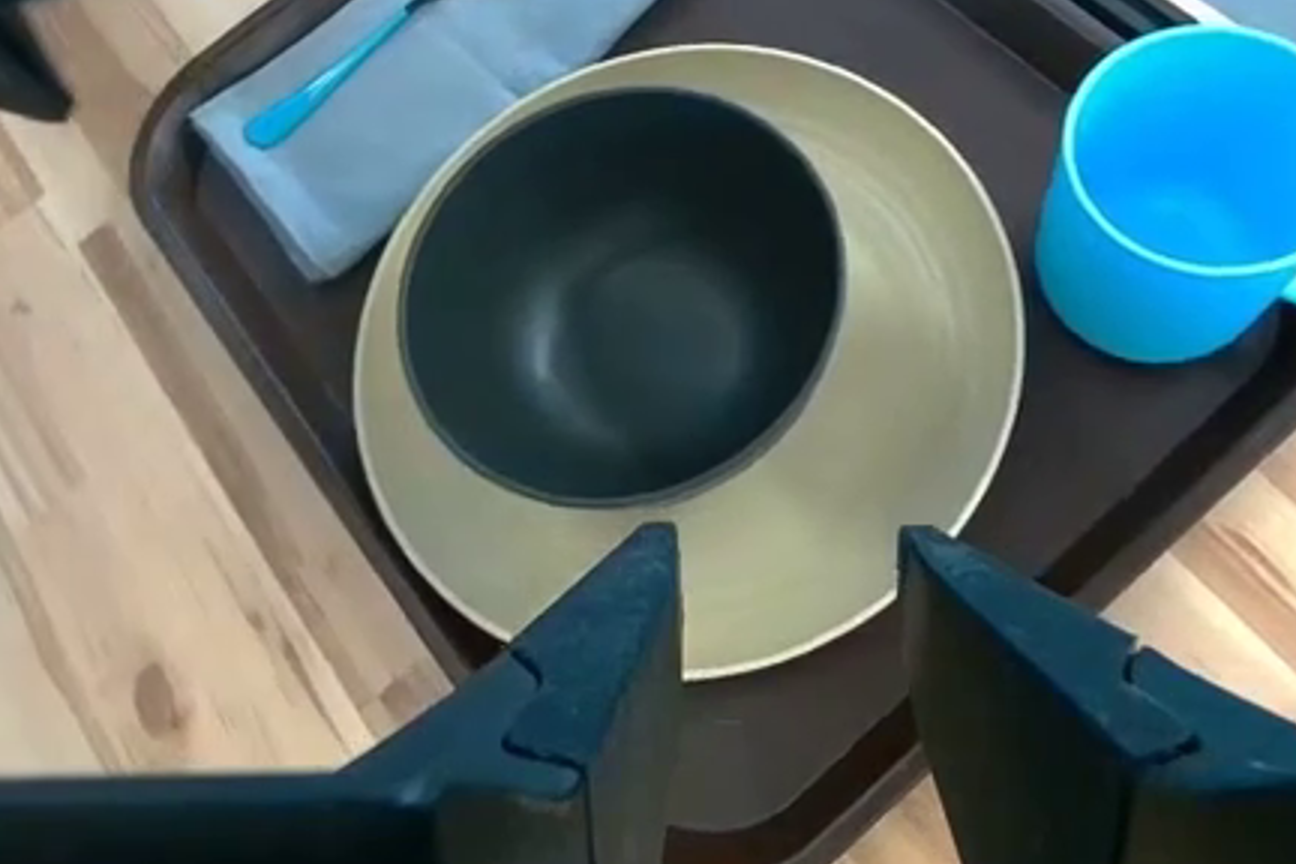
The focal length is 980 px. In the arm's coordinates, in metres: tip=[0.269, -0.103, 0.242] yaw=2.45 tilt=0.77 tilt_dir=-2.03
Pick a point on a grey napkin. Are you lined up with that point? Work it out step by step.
Grey napkin: pixel (526, 4)
Going straight down, the gripper lands at: (904, 720)
Error right in the image ≈ -0.150 m
Error up in the image ≈ 0.320 m
Image right, in the arm's axes = (cos(yaw), sin(yaw)) = (cos(2.45), sin(2.45)) = (-0.770, 0.638)
Image up, in the arm's axes = (-sin(yaw), cos(yaw)) = (-0.638, -0.770)
Move = error right · image right + error up · image up = -0.150 · (-0.770, 0.638) + 0.320 · (-0.638, -0.770) = (-0.089, -0.342) m
Target = tip + move = (0.269, -0.103) + (-0.089, -0.342) = (0.180, -0.445) m
Distance to move = √((-0.089)² + (-0.342)²) = 0.353 m
Lined up (within 0.02 m)? 0.353 ≥ 0.02, so no
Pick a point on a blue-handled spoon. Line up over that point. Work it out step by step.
Blue-handled spoon: pixel (367, 49)
Going straight down, the gripper lands at: (904, 720)
Error right in the image ≈ -0.228 m
Error up in the image ≈ 0.303 m
Image right, in the arm's axes = (cos(yaw), sin(yaw)) = (cos(2.45), sin(2.45)) = (-0.770, 0.638)
Image up, in the arm's axes = (-sin(yaw), cos(yaw)) = (-0.638, -0.770)
Move = error right · image right + error up · image up = -0.228 · (-0.770, 0.638) + 0.303 · (-0.638, -0.770) = (-0.018, -0.379) m
Target = tip + move = (0.269, -0.103) + (-0.018, -0.379) = (0.251, -0.482) m
Distance to move = √((-0.018)² + (-0.379)²) = 0.379 m
Lined up before moving (within 0.02 m)? 0.379 ≥ 0.02, so no
